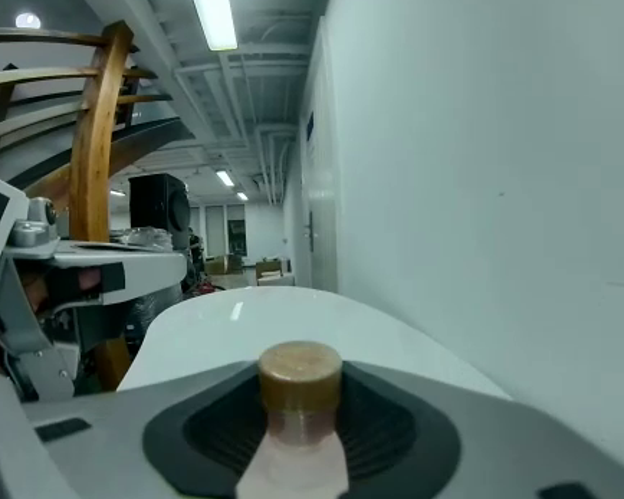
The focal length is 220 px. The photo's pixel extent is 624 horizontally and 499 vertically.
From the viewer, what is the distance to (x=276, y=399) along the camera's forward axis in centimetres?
7.5

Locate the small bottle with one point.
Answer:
[292, 470]

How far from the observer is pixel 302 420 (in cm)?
7.5

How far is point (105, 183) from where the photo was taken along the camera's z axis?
0.64 metres

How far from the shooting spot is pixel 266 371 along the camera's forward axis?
3.01 inches

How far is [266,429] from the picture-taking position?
0.264ft
